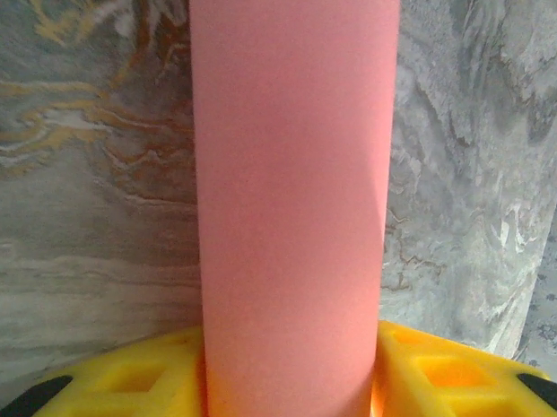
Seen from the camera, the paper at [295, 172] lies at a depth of 2.2 inches.
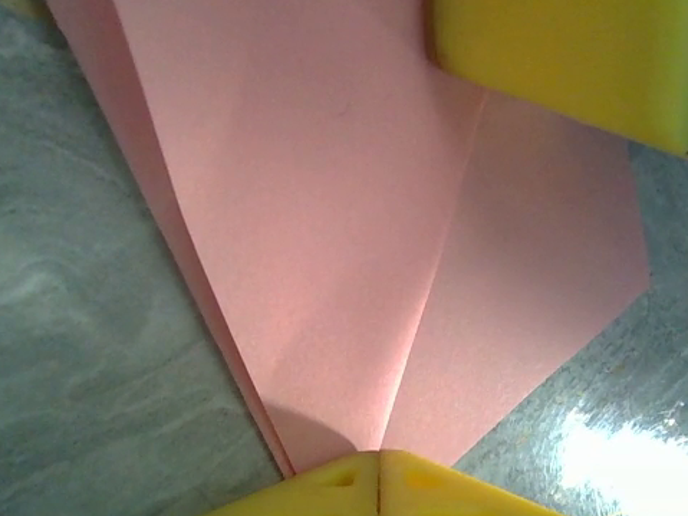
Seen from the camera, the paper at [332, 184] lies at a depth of 3.2 inches.
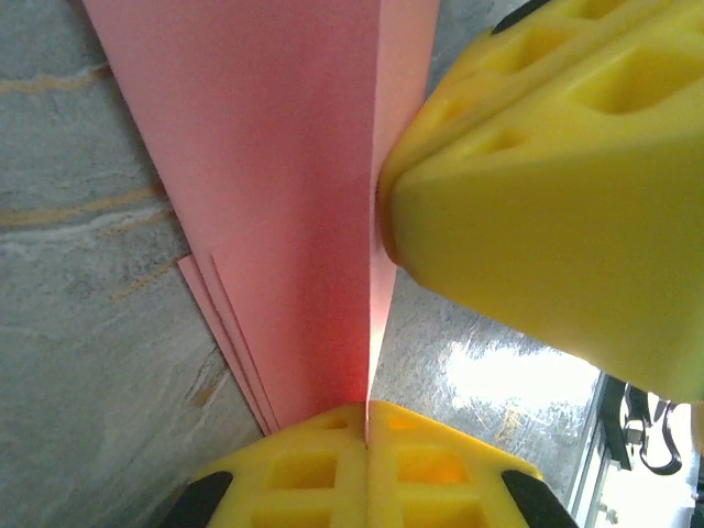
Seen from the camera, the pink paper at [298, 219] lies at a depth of 3.2 inches.
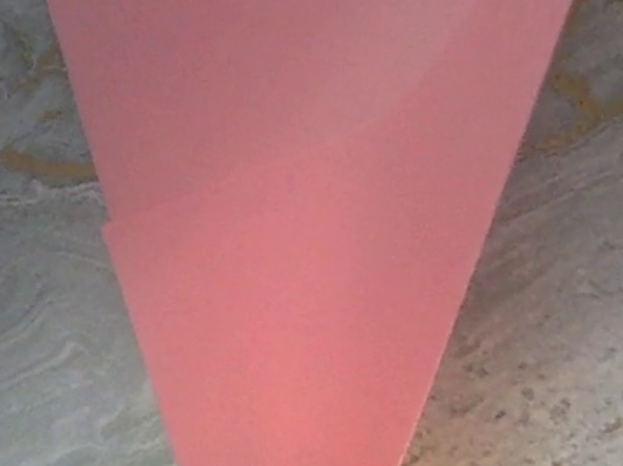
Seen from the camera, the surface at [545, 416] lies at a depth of 3.9 inches.
